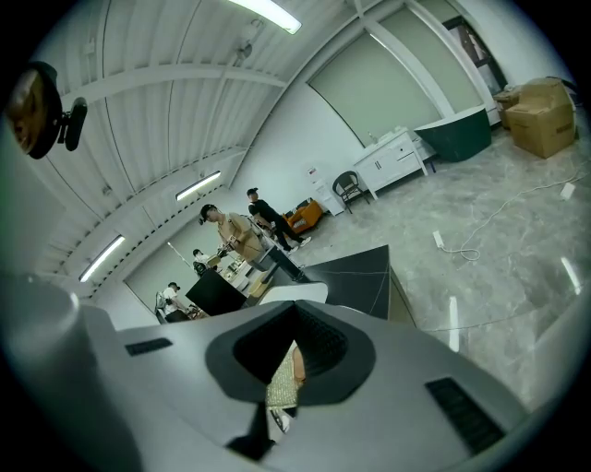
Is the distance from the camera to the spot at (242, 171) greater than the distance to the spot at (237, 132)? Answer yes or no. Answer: yes
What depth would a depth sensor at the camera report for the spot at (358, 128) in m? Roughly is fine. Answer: 2.2
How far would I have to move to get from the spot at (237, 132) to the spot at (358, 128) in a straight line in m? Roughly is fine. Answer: 2.6
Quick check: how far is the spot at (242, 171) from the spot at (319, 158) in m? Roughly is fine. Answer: 2.5
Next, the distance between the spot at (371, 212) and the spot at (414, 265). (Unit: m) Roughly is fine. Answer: 1.3
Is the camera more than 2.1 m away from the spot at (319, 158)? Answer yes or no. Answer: yes
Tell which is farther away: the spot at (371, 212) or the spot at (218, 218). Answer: spot at (371, 212)
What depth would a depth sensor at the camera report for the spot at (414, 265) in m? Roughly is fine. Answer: 1.0
